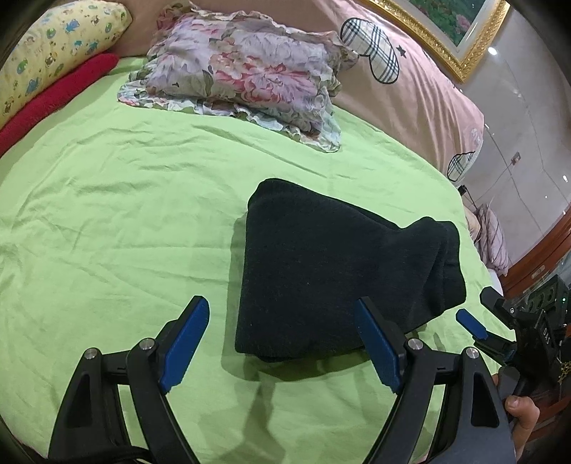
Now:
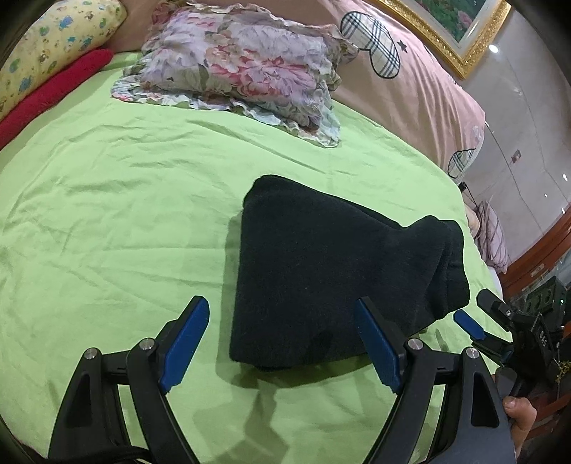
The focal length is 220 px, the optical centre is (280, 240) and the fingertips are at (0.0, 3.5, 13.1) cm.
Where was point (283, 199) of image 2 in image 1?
[285, 201]
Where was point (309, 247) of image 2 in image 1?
[310, 245]
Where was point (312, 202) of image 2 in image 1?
[312, 203]
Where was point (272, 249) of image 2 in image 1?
[275, 247]
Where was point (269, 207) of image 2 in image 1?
[272, 209]
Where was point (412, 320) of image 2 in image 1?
[409, 316]
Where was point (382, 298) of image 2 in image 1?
[382, 298]
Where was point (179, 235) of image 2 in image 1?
[186, 234]
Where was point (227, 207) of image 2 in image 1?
[232, 208]
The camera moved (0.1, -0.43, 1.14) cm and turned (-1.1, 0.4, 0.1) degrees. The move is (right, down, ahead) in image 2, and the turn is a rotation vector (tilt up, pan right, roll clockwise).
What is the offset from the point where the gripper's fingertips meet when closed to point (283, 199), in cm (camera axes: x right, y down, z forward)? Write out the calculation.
Match in image 1: (285, 201)
Lens distortion: small
Without the rotation = (285, 201) rotated by (1.1, -0.4, -0.1) degrees = (283, 197)
Shift in y = 197 - 199 = -2 px, too small to triangulate
Depth by eye ≈ 18.3 cm
Right of the camera = (x - centre x) * depth / focal length = (283 - 280) * 18.3 / 220 = 0.2 cm
Down from the camera = (y - centre y) * depth / focal length = (199 - 240) * 18.3 / 220 = -3.4 cm
Offset = (right, down, depth) - fingertips = (0.2, -3.4, 18.3) - (0.0, 3.5, 13.1) = (0.2, -6.9, 5.2) cm
Between the fingers? no
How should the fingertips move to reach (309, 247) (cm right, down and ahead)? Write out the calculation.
Match in image 1: (310, 245)
Lens distortion: small
Without the rotation = (310, 245) rotated by (1.1, -0.4, -0.1) degrees = (308, 241)
Shift in y = 241 - 247 = -6 px, too small to triangulate
Depth by eye ≈ 16.8 cm
Right of the camera = (x - centre x) * depth / focal length = (309 - 280) * 16.8 / 220 = 2.2 cm
Down from the camera = (y - centre y) * depth / focal length = (247 - 240) * 16.8 / 220 = 0.5 cm
Offset = (right, down, depth) - fingertips = (2.2, 0.5, 16.8) - (0.0, 3.5, 13.1) = (2.2, -3.0, 3.7) cm
Between the fingers? no
